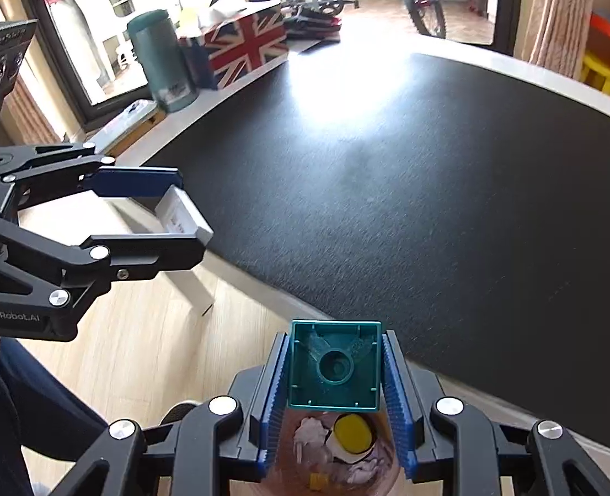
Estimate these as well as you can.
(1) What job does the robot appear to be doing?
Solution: Putting items in a bin
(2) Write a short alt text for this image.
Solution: A robotic gripper holds a teal square piece over a bin beside a black table, while another gripper holds a small white object.
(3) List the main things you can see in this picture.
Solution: Two black grippers, a teal square object, a small white object, a black-topped table, a teal tumbler, a box with a Union Jack design, a bin with rubbish in it, and part of a bike.
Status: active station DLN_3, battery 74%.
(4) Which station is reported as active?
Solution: DLN_3
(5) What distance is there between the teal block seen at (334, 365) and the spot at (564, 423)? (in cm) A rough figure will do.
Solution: About 16cm, straight-line.
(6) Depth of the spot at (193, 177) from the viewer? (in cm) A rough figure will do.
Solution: It's 33cm away.
